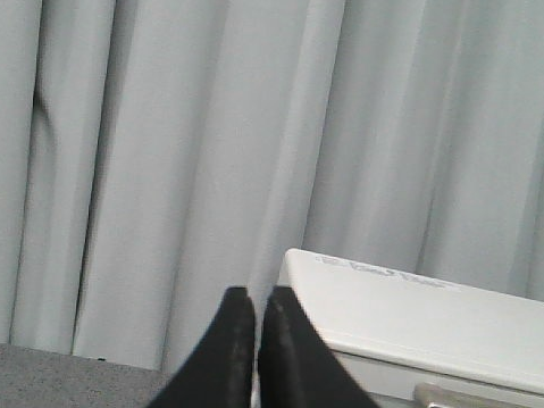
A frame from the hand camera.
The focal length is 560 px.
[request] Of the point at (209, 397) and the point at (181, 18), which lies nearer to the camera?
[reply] the point at (209, 397)
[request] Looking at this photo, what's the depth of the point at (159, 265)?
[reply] 64.9 cm
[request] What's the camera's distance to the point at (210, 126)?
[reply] 63.3 cm
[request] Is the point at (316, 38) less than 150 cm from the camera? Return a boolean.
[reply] true
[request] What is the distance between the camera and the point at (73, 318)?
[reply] 66.1 cm
